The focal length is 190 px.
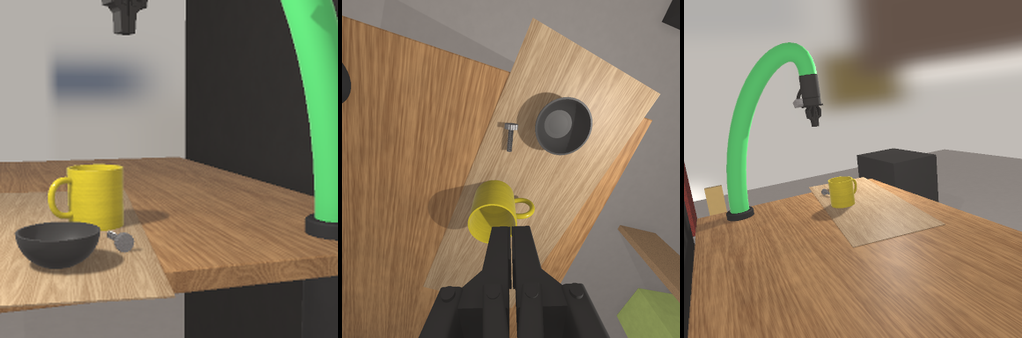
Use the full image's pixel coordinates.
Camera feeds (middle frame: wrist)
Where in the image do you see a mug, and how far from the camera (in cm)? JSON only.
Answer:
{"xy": [495, 214], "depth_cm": 41.0}

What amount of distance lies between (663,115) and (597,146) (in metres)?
1.32

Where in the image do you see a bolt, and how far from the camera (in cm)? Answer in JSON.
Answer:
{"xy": [510, 134], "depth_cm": 33.2}

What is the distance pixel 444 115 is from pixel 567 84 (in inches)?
8.76

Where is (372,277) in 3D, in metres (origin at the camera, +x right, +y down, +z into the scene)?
(-0.354, 0.278, 0.475)

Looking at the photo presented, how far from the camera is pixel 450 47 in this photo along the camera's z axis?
107.9cm

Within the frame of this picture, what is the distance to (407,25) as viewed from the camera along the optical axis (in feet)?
3.38

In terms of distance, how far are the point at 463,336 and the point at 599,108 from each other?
0.37 m

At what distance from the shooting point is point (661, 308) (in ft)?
5.98

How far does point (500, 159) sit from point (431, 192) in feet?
0.54

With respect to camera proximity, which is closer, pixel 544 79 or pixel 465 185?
pixel 544 79

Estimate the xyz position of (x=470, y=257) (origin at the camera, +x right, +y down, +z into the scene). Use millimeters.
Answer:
(-101, 219, 461)

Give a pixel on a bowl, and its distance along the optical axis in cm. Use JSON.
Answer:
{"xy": [564, 125], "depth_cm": 34.3}

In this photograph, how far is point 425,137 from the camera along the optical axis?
1.133 feet

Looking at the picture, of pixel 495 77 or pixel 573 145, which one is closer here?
pixel 495 77

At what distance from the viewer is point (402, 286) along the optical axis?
0.49 metres

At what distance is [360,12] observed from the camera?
39.41 inches

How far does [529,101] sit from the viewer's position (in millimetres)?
328

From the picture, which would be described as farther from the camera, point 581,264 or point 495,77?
point 581,264

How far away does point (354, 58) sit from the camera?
0.29m
